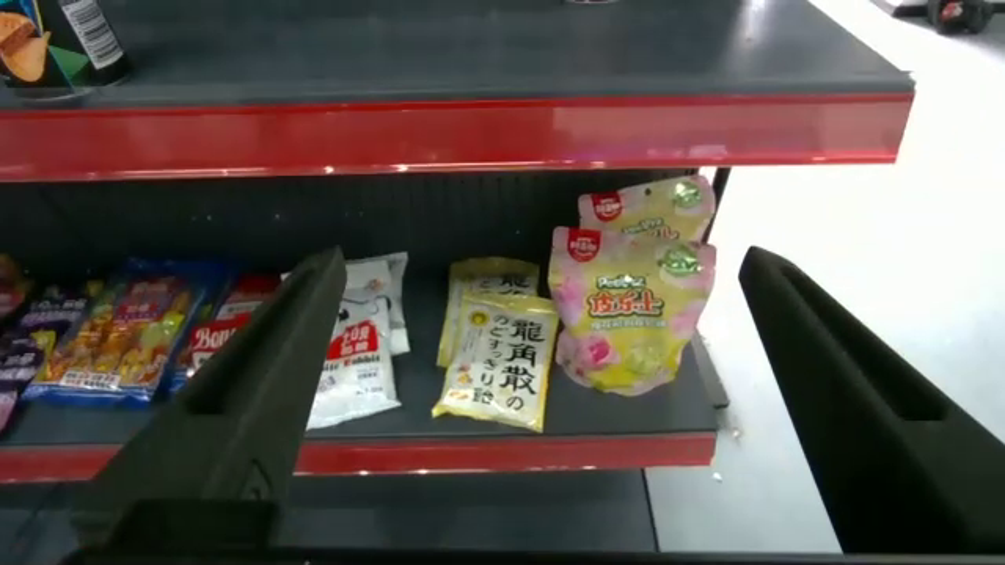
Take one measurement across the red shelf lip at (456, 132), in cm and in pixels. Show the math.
Physical size: about 3.7 cm
Edges: (456, 101), (457, 170)
Size in the image = sqrt((457 - 456)^2 + (170 - 101)^2) = 69 px
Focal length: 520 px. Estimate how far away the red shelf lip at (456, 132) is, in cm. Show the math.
Depth = focal length * physical size / size in the image = 520 * 3.7 / 69 = 27.9 cm
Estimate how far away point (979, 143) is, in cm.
188.0
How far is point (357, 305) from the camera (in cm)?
66.9
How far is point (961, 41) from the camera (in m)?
2.35
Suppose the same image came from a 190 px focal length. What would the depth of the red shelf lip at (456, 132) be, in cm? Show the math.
Depth = focal length * physical size / size in the image = 190 * 3.7 / 69 = 10.2 cm
